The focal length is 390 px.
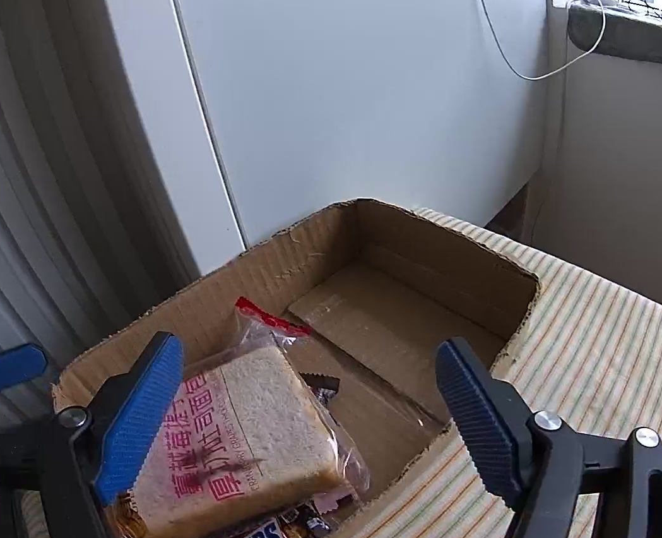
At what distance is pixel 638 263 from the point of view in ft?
1.85

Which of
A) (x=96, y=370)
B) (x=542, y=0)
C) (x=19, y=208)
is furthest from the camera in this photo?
(x=542, y=0)

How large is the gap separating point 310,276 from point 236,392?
0.450 feet

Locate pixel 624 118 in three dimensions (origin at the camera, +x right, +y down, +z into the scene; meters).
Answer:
(0.493, -0.232, 0.471)

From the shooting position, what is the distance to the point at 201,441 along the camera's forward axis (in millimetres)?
156

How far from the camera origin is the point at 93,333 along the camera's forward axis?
0.34 meters

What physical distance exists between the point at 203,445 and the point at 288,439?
0.04 m

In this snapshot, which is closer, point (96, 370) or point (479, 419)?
point (479, 419)

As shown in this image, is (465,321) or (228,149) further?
(465,321)

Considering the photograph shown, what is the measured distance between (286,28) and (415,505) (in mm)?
289

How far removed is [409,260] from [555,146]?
0.54 metres

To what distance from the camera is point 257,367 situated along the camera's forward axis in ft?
0.62

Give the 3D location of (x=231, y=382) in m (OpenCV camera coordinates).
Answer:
(-0.048, 0.056, 0.181)

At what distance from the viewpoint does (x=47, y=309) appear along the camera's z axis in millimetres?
298

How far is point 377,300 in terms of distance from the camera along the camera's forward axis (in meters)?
0.29

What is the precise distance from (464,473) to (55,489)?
196 mm

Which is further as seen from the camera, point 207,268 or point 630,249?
point 630,249

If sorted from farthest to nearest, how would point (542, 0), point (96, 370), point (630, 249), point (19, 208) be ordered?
1. point (630, 249)
2. point (542, 0)
3. point (19, 208)
4. point (96, 370)

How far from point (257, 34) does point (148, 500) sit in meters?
0.26

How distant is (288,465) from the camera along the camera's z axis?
0.491 feet

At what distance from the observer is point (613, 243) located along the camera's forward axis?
0.60 metres

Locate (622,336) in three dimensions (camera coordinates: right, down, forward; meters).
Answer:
(0.212, 0.053, 0.221)

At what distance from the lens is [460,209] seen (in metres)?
0.48
